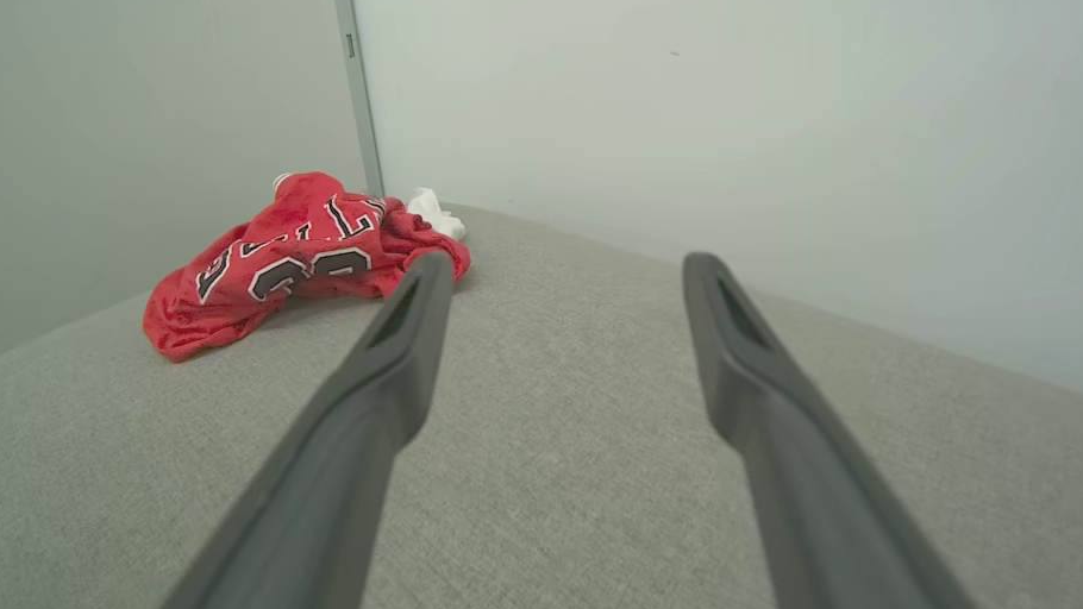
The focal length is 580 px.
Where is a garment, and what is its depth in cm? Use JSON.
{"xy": [292, 259], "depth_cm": 40.4}
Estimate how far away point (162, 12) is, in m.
0.753
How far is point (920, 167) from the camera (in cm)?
50.0
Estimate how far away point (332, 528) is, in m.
0.063
